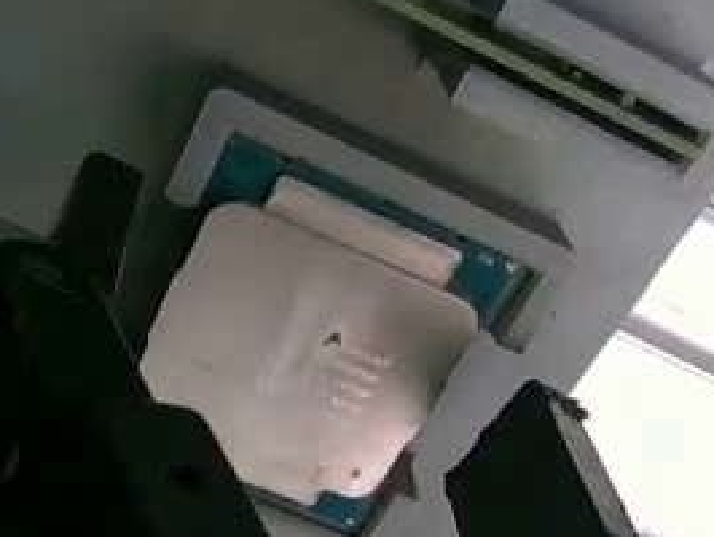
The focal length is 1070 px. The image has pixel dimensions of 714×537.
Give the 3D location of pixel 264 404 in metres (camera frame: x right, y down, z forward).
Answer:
(-0.014, 0.020, 0.159)

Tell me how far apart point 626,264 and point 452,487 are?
4.6 centimetres

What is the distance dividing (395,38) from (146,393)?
7.5 cm

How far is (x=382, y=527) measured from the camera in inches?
6.84

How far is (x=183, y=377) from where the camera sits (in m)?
0.156

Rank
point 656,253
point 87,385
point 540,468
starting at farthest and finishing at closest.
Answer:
point 656,253
point 540,468
point 87,385

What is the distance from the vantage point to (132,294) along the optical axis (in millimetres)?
164

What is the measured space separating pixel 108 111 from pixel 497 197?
0.191 ft

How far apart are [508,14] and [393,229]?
35 millimetres

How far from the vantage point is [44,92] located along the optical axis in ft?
0.499

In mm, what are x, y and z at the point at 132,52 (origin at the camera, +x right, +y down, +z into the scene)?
(-32, -30, 151)

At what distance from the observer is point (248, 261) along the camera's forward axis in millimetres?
149

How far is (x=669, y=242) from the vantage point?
0.553ft

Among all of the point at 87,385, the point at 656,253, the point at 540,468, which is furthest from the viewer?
the point at 656,253

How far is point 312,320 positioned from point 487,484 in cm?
3.4

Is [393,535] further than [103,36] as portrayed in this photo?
Yes

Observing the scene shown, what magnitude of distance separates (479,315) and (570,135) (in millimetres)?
33

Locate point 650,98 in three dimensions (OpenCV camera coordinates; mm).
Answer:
(35, -20, 134)

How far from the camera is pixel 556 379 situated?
0.178 meters

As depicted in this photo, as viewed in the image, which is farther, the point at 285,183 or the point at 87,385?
the point at 285,183

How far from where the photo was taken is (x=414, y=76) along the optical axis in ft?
0.508

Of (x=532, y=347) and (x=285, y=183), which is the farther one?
(x=532, y=347)

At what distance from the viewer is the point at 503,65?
0.133m
